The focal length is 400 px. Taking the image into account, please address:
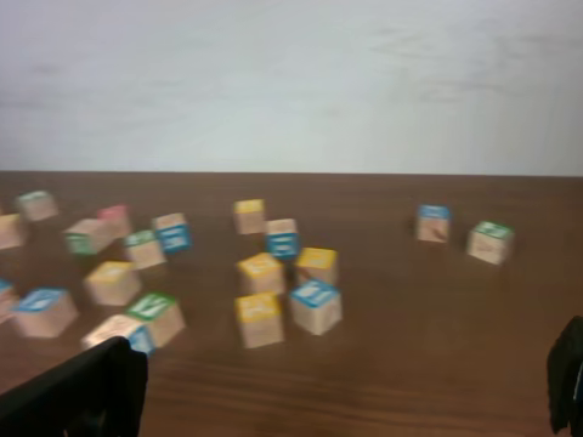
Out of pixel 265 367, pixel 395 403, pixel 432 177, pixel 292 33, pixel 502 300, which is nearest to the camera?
pixel 395 403

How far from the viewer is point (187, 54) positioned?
1.937 ft

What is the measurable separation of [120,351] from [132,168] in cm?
67.6

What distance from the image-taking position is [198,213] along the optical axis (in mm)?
551

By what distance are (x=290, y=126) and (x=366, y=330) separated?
0.373 m

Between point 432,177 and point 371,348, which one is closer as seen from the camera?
point 371,348

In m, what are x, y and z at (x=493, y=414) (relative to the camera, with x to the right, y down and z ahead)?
(0.135, 0.131, 0.250)

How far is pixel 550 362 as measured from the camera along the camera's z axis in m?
0.088

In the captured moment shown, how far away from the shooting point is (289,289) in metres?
0.387

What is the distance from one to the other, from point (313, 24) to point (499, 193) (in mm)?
345

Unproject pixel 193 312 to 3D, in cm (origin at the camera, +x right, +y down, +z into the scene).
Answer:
(-8.9, 8.7, 37.3)

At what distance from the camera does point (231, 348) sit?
0.329 m

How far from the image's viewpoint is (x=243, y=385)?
0.296 meters

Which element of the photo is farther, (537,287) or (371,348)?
(537,287)

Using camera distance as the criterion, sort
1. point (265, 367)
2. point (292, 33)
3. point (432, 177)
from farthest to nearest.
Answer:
point (432, 177) > point (292, 33) > point (265, 367)

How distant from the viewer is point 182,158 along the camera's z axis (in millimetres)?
679

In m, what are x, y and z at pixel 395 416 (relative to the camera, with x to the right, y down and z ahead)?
(0.070, 0.134, 0.259)

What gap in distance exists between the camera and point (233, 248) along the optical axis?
1.523 ft

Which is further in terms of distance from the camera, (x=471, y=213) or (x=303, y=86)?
(x=303, y=86)

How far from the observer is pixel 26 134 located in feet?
2.365

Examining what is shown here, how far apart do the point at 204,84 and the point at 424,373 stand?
50.6cm

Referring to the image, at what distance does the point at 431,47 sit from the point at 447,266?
304 mm

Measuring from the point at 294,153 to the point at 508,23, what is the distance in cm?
34.5
